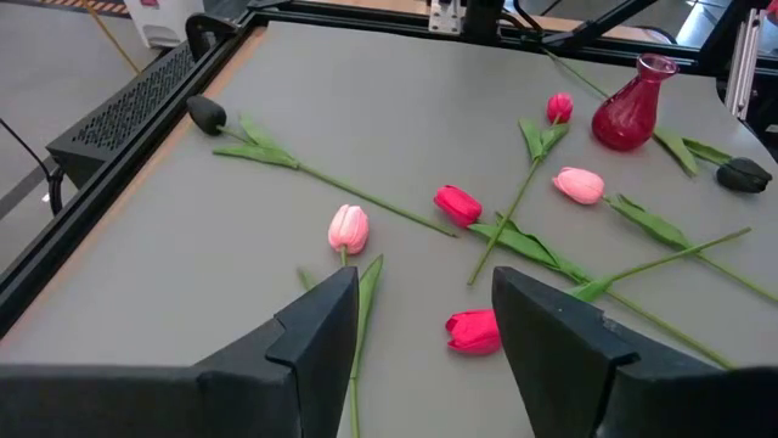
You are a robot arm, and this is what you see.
Operator: For the green stem seen at x=304, y=168 to have a smaller x coordinate than the pink artificial tulip seen at x=579, y=183, which way must the x-axis increase across the image: right or left?
a) right
b) left
Robot: a
Operator: Which of the pink artificial tulip seen at x=579, y=183 or the green stem seen at x=304, y=168 would come nearer the other if slid rightward in the camera's view?
a) the green stem
b) the pink artificial tulip
Robot: a
